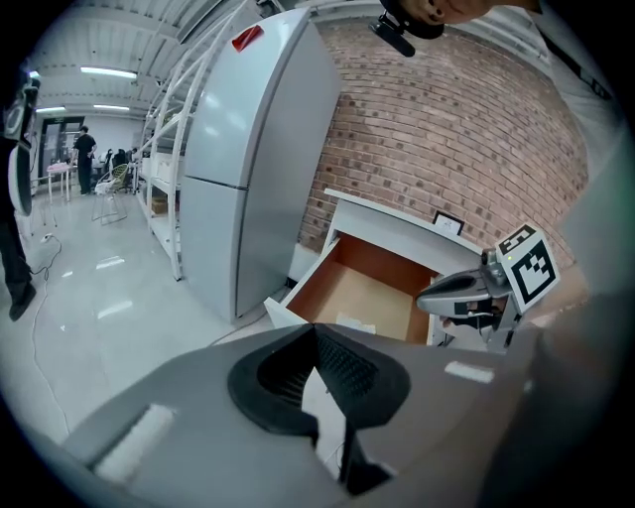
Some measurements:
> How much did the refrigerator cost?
Can't tell from the photo.
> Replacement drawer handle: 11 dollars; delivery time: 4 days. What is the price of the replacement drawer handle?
11 dollars.
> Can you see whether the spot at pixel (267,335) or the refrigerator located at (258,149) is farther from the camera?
refrigerator located at (258,149)
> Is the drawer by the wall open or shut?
The drawer is open.
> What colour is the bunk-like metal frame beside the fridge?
White.
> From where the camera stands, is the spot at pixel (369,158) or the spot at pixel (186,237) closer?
spot at pixel (186,237)
